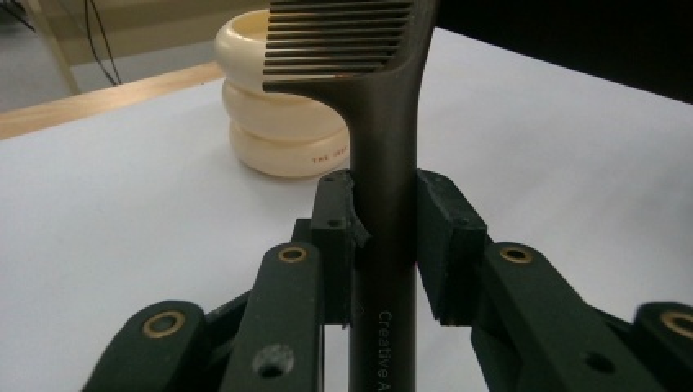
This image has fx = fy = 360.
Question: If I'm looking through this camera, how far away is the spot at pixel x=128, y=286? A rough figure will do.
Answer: 0.20 meters.

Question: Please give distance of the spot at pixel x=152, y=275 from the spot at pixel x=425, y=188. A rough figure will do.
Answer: 0.18 meters.

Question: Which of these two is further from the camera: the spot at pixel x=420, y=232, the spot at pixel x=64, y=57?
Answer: The spot at pixel x=64, y=57.

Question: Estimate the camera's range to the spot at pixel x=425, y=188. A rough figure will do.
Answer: 0.08 meters.

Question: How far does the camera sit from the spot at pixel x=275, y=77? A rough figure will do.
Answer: 0.10 meters.

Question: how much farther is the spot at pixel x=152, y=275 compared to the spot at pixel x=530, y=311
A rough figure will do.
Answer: 0.15 meters.

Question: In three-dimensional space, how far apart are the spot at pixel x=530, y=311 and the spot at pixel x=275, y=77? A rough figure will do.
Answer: 0.08 meters.

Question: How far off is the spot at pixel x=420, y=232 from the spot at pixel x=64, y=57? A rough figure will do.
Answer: 1.57 meters.

